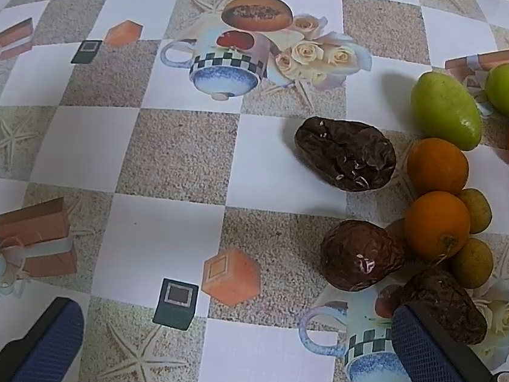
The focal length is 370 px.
viewer distance to the small orange fruit located at (437, 220) - 16.5 cm
width of the wrinkled dark-brown fruit located at (353, 155) - 3.7 cm
viewer distance to the wrinkled dark-brown fruit located at (353, 155) - 18.3 cm
